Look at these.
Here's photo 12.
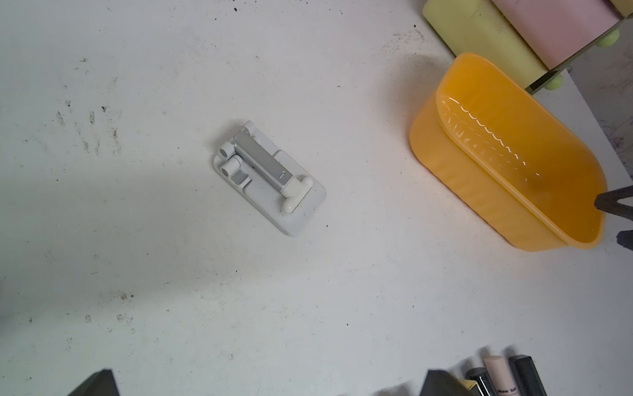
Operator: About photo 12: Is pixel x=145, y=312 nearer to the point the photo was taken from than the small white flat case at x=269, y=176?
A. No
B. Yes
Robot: B.
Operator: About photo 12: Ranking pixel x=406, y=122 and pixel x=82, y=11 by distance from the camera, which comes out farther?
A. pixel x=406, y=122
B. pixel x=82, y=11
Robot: A.
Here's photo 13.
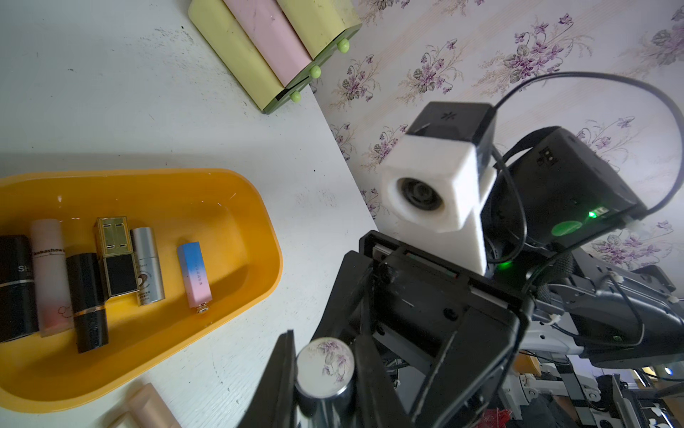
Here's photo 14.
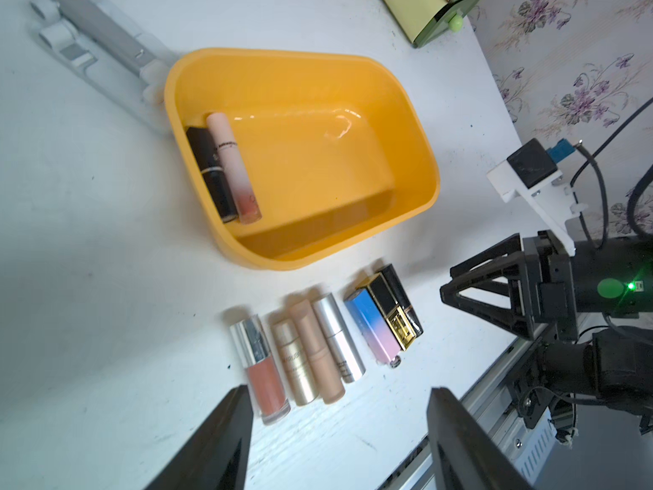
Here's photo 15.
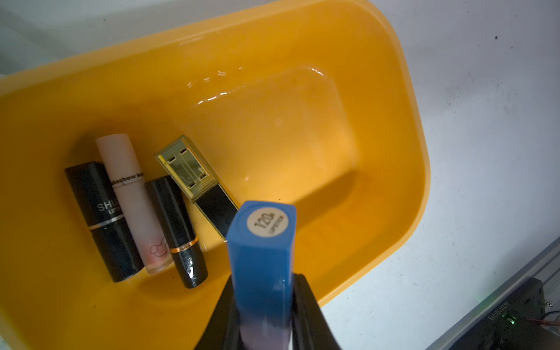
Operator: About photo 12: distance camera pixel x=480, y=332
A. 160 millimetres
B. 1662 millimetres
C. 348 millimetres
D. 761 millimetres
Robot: C.
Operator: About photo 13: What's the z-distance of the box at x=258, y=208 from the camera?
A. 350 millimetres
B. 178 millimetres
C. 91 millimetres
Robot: A.
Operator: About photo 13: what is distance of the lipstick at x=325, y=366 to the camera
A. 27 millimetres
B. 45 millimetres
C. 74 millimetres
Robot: C.
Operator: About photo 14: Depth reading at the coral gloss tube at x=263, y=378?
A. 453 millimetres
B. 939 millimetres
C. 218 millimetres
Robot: C.
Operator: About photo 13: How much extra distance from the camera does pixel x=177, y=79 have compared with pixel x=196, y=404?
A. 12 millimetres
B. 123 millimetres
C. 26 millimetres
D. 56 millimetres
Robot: B.
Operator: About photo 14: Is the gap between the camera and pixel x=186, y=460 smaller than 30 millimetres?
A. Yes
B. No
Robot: B.
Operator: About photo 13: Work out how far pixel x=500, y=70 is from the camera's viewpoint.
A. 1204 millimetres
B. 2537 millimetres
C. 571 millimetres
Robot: C.
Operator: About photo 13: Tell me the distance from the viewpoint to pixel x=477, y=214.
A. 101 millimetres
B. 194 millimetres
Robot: A.
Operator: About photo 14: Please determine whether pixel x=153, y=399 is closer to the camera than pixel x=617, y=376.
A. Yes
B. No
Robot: A.
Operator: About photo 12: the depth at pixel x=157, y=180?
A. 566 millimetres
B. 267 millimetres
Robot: B.
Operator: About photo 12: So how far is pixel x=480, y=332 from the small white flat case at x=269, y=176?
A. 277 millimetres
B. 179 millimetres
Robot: A.
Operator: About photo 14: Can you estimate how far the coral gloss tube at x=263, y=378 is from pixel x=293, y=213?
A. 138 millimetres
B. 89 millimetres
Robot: A.
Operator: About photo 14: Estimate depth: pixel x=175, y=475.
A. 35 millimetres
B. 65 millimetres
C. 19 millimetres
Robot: B.
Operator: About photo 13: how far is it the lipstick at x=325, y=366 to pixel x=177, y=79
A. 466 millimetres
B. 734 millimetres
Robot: A.
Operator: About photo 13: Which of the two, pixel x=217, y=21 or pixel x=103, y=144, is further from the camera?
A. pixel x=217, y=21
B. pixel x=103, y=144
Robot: A.
